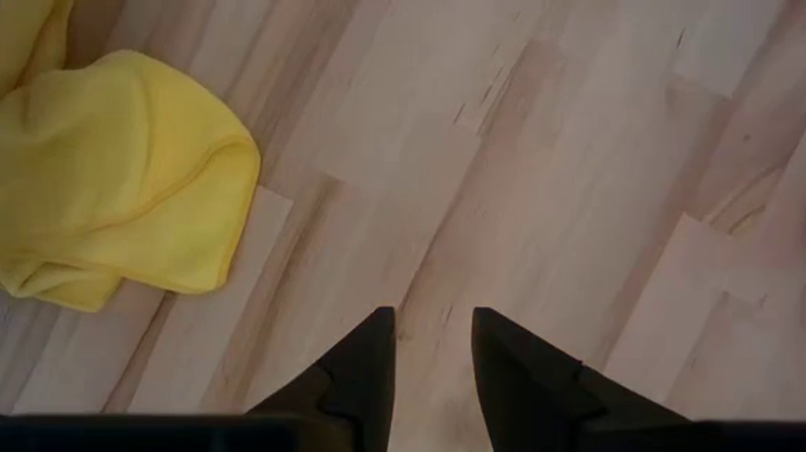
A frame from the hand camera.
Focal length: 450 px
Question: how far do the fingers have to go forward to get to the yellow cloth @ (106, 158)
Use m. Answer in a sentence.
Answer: For the fingertips to be even with the yellow cloth @ (106, 158), the arm must advance 0.179 meters.

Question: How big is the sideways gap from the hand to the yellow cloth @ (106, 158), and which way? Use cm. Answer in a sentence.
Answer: Compared with the fingertips, the yellow cloth @ (106, 158) sits off to the side by 18.9 centimeters to the left.

